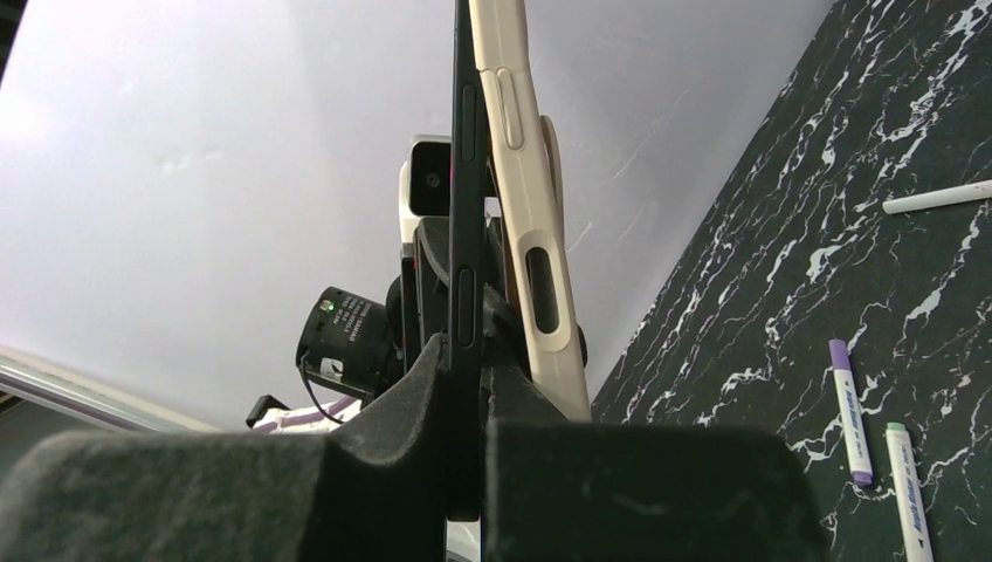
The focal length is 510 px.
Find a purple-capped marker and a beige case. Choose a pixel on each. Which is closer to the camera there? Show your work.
Purple-capped marker: pixel (859, 459), depth: about 36.3 cm
Beige case: pixel (531, 211), depth: about 10.7 cm
Depths: 10.7 < 36.3
Closer: beige case
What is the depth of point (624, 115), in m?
0.729
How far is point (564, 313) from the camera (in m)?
0.108
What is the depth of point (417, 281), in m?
0.253
